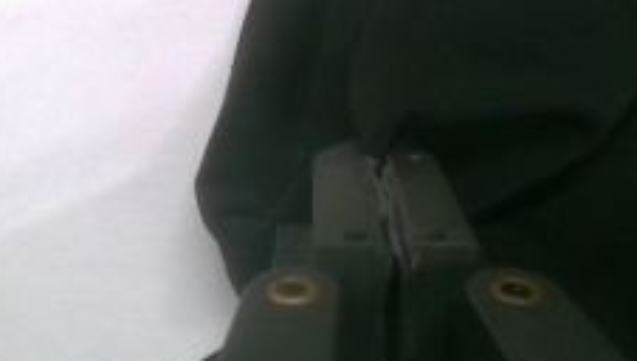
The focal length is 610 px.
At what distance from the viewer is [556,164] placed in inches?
5.24

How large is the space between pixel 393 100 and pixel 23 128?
0.082 meters

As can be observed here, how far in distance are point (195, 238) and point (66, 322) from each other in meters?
0.030

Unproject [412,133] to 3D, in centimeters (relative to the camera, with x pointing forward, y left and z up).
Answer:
(12.7, -1.9, 1.0)

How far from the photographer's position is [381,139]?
4.80 inches

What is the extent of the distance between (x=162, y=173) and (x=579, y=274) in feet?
0.294

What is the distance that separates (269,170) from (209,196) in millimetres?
13

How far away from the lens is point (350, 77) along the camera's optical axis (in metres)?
0.139

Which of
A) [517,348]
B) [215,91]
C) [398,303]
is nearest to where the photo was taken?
[517,348]

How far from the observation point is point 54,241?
127mm

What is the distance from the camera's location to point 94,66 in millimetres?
145

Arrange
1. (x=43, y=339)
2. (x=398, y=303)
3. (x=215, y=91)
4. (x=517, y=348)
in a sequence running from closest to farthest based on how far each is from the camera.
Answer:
(x=517, y=348)
(x=398, y=303)
(x=43, y=339)
(x=215, y=91)

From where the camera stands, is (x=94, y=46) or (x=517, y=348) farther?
(x=94, y=46)

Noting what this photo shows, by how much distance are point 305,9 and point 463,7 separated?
3.9 centimetres

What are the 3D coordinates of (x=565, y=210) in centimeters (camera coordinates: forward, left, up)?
(12.9, -5.2, -0.6)

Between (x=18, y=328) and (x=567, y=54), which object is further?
(x=567, y=54)

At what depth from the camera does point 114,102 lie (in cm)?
14.1

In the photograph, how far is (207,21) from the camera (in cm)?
15.4

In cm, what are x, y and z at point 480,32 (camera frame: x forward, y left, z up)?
(14.5, -3.9, 3.5)

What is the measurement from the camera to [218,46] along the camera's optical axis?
15.1 cm

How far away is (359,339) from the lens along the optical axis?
81 millimetres

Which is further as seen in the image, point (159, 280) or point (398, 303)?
point (159, 280)

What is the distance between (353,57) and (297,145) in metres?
0.026
